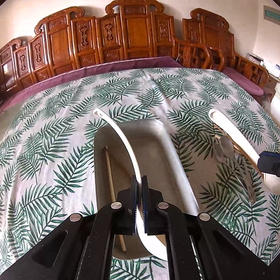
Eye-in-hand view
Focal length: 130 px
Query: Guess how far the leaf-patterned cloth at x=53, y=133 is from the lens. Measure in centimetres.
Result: about 29.8 centimetres
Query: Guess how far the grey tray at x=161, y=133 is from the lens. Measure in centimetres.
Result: about 24.4 centimetres
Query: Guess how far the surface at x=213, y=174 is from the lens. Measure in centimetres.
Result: about 22.0 centimetres
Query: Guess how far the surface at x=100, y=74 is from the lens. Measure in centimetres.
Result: about 52.5 centimetres
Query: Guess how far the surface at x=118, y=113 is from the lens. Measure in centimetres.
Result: about 33.7 centimetres
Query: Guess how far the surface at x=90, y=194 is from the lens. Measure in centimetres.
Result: about 20.0 centimetres
